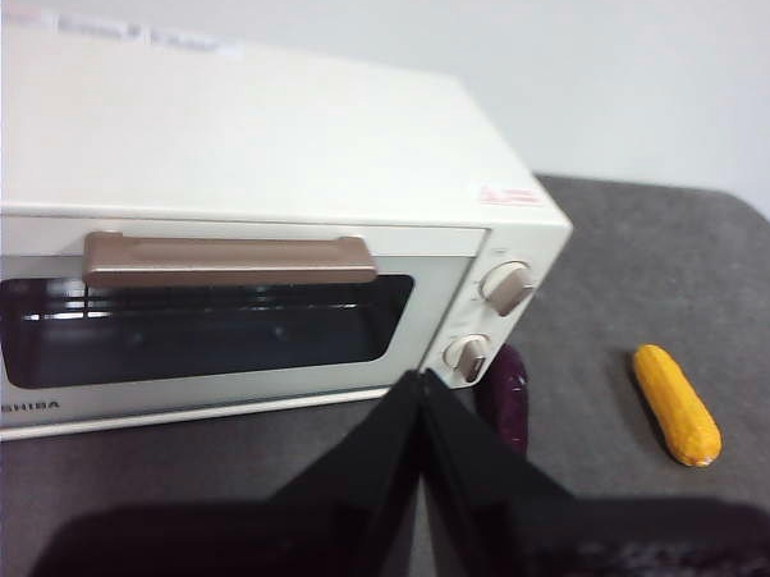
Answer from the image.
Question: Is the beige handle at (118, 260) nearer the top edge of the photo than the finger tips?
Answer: Yes

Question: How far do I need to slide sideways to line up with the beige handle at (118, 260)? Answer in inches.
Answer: Left 5.2 inches

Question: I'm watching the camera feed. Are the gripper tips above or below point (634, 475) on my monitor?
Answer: Above

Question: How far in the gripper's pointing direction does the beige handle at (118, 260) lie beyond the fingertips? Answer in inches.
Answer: 5.4 inches

